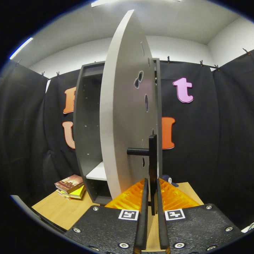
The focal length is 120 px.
**So how far away from us is the spot at pixel (179, 166) in this picture? No need to be exact.**
84 centimetres

**Am I right that the spot at pixel (174, 55) is closer to the camera than the spot at pixel (79, 191), or not? True or false?**
False

**What is the true 3D distance from the spot at pixel (79, 191) to the spot at pixel (179, 166)? No need to be exact.**
83 centimetres

**Which has the larger distance to the camera, the spot at pixel (171, 103) or the spot at pixel (77, 61)?**
The spot at pixel (77, 61)

**In this picture, how far from the camera is the spot at pixel (223, 130)? No need to be exact.**
80 centimetres

